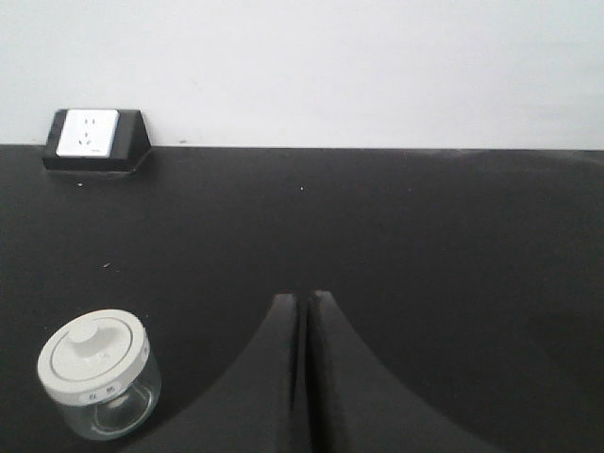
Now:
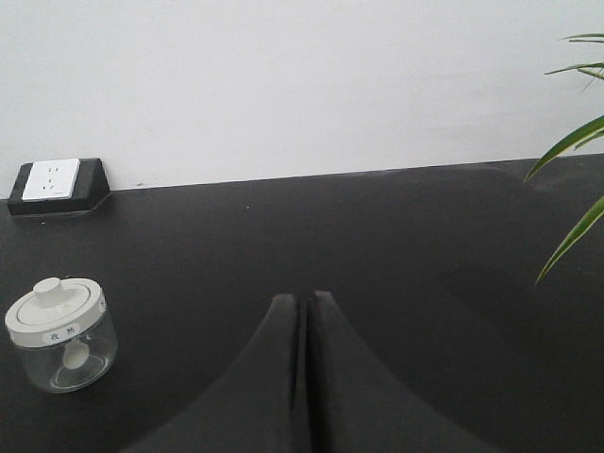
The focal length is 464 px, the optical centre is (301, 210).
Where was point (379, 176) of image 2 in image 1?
[454, 158]
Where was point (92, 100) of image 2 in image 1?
[132, 45]
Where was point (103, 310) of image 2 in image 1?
[146, 358]
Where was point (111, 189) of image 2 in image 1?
[152, 144]
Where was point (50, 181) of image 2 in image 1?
[87, 135]
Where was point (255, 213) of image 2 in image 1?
[310, 197]
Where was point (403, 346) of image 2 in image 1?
[489, 427]
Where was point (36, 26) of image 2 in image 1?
out of view
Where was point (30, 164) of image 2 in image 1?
[65, 112]
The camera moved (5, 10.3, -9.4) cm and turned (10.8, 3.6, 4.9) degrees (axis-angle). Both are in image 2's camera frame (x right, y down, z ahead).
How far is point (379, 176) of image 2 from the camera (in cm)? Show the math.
Match in image 1: (454, 158)
Lens distortion: small
Corrected for the turn = (454, 158) rotated by (-10.8, -3.6, -4.9) degrees = (420, 234)
Disparity in y = 234 - 176 = 58 px
Pixels from centre = 234 - 210 = 24 px
Depth = (focal length · move down - pixels from centre · move ahead) / disparity = (464 · 10.3 - 24 · (-9.4)) / 58 = (4779.2 - (-225.6)) / 58 = 5004.8 / 58 = 86.3 cm
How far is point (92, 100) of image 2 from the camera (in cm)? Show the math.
Match in image 1: (132, 45)
Lens distortion: small
Corrected for the turn = (132, 45) rotated by (-10.8, -3.6, -4.9) degrees = (97, 151)
Disparity in y = 151 - 100 = 51 px
Pixels from centre = 151 - 210 = -59 px
Depth = (focal length · move down - pixels from centre · move ahead) / disparity = (464 · 10.3 - (-59) · (-9.4)) / 51 = (4779.2 - 554.6) / 51 = 4224.6 / 51 = 82.8 cm
